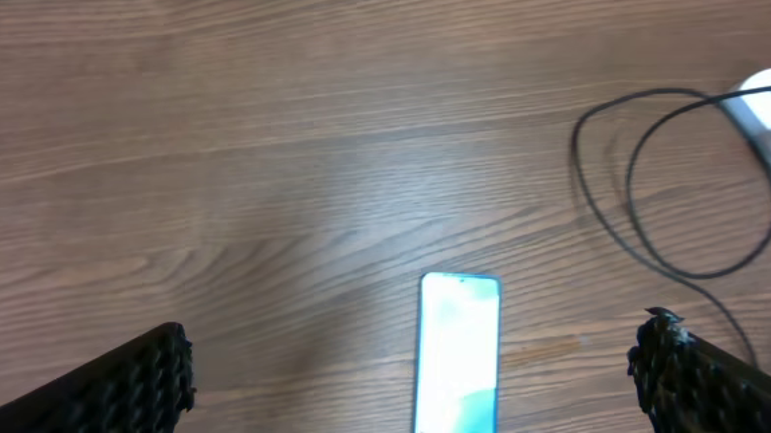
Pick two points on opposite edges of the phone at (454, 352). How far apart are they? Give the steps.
True size: about 7.6 cm
Opposite edges: (417, 352), (497, 354)
Size in pixels = sqrt((497 - 417)^2 + (354 - 352)^2) = 80 px
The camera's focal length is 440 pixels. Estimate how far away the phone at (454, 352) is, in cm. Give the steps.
Distance from the camera = focal length * true size / size in pixels = 440 * 7.6 / 80 = 41.8 cm
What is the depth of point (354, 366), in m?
0.39
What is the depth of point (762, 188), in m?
0.48
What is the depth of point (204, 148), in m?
0.41
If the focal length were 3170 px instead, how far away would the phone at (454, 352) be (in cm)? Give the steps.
Distance from the camera = focal length * true size / size in pixels = 3170 * 7.6 / 80 = 301.1 cm
